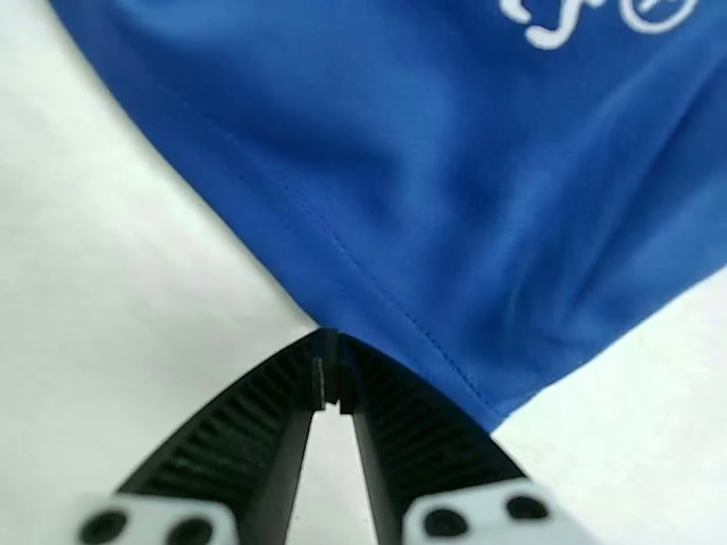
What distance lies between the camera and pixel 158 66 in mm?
111

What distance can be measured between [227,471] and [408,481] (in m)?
0.030

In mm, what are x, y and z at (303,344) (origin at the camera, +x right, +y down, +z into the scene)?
(-14, 17, 124)

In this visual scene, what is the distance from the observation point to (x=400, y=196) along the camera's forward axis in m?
0.121

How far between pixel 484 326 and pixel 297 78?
0.250 feet

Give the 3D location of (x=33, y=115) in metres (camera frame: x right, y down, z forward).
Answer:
(-0.081, -0.039, 0.126)

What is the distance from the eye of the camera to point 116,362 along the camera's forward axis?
0.152 metres

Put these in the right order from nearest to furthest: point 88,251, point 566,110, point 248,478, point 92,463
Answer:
1. point 248,478
2. point 566,110
3. point 88,251
4. point 92,463

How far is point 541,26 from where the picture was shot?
0.097 m

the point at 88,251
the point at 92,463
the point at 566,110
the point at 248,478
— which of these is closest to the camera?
the point at 248,478

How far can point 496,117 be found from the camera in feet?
0.367

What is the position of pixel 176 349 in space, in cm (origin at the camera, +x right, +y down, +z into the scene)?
(-5.4, 2.2, 14.9)

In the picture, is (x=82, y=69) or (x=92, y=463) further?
(x=92, y=463)

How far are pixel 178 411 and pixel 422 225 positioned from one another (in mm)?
95

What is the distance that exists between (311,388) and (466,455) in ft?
0.135

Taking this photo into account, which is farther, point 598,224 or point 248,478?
point 598,224

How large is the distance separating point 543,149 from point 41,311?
0.464ft

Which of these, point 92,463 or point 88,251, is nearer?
point 88,251

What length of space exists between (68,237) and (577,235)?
13.1 centimetres

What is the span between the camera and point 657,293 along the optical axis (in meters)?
0.130

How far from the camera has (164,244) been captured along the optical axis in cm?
13.7

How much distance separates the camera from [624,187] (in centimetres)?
11.8

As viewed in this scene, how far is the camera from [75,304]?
14.6 centimetres
